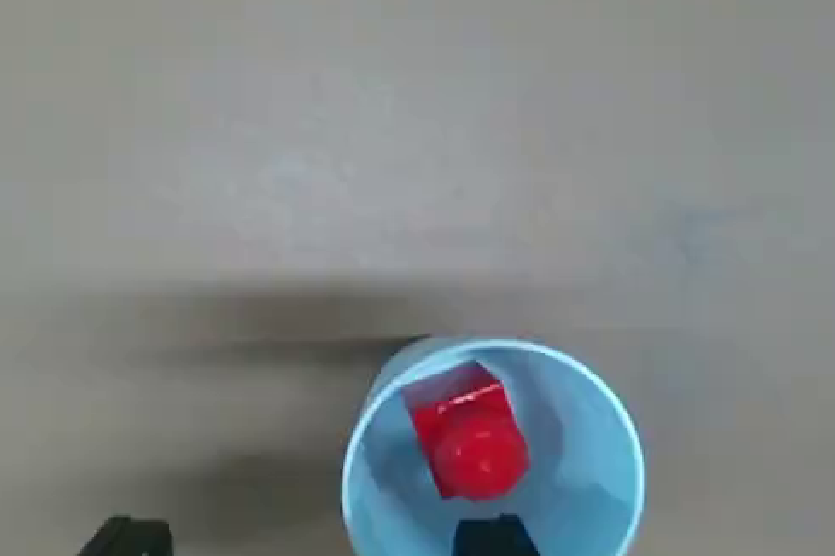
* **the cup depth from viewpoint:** 7.5 inches
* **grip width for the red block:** 1.2 inches
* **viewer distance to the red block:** 7.8 inches
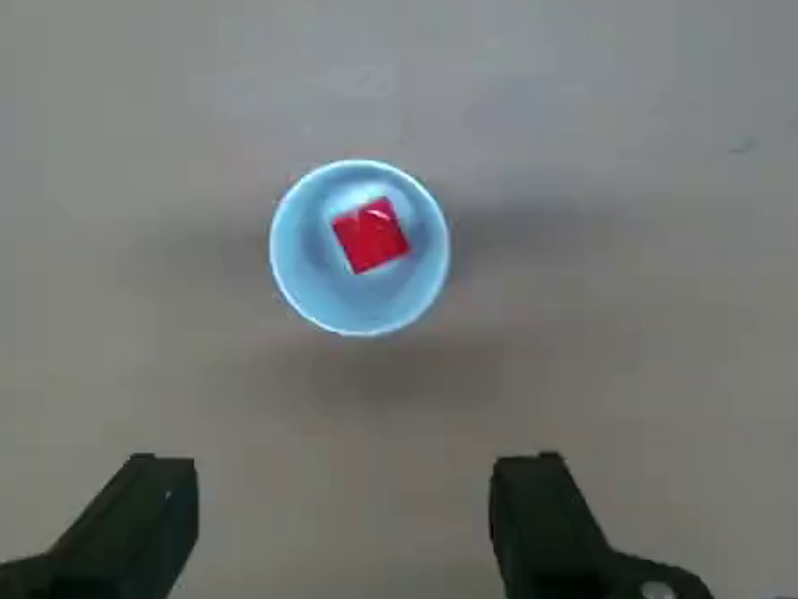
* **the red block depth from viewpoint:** 13.3 inches
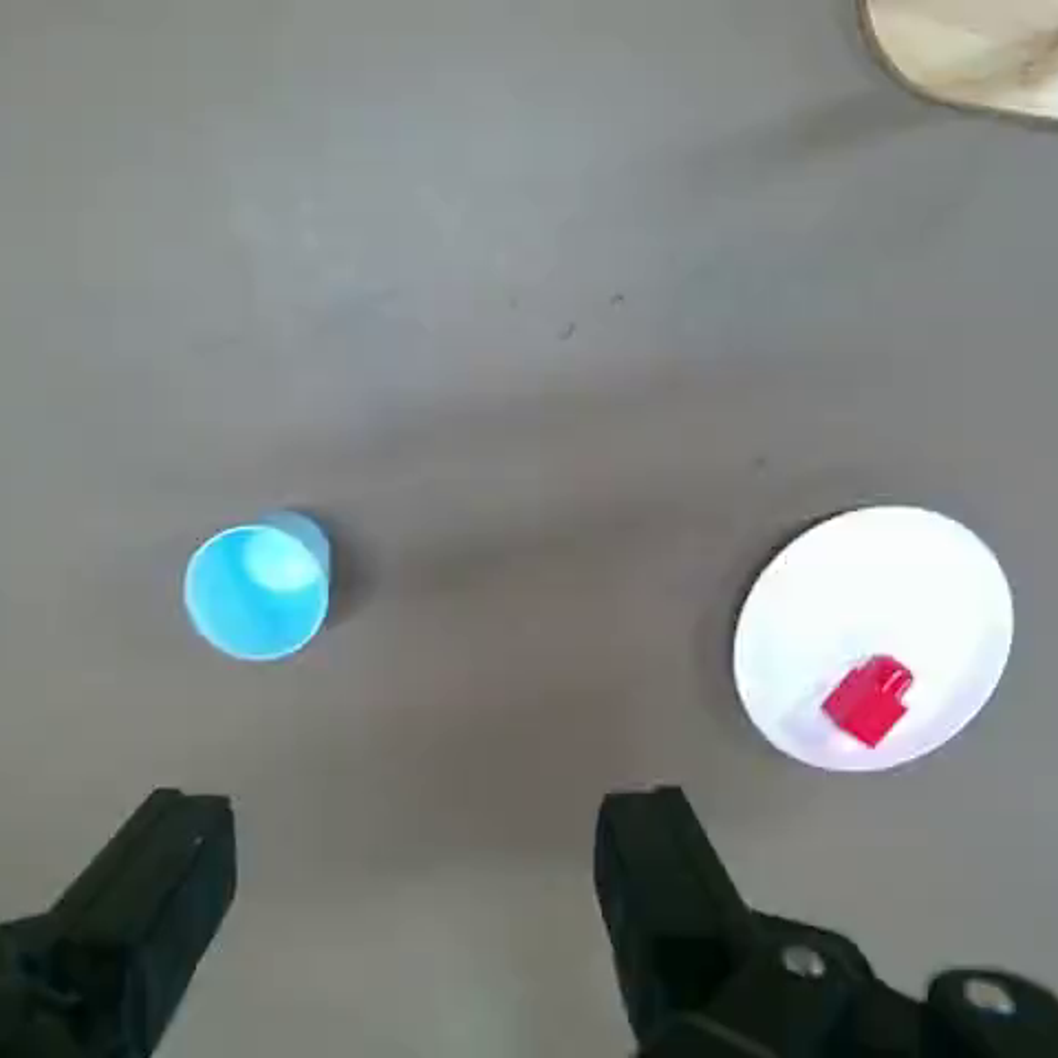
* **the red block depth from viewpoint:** 21.9 inches
